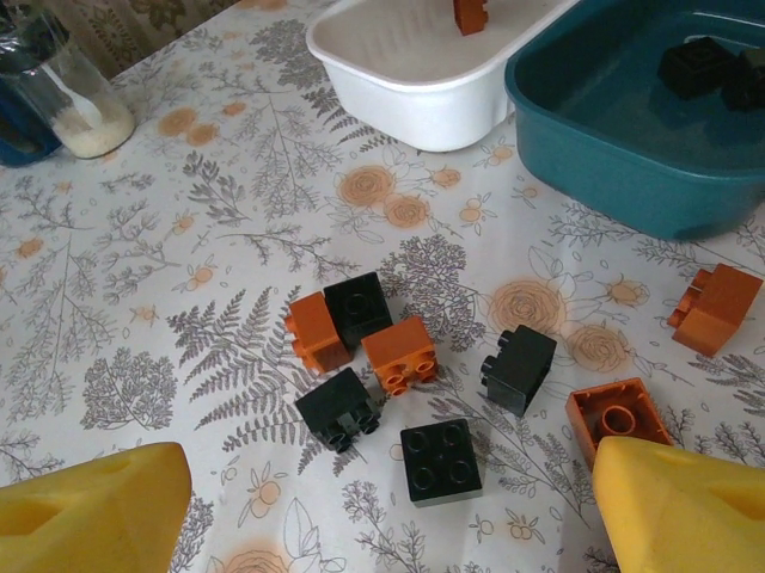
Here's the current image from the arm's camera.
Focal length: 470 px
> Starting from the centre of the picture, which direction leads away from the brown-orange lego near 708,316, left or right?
Left
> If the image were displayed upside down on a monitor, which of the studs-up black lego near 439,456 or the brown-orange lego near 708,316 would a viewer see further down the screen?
The brown-orange lego
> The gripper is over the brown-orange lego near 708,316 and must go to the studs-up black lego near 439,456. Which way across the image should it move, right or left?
Left
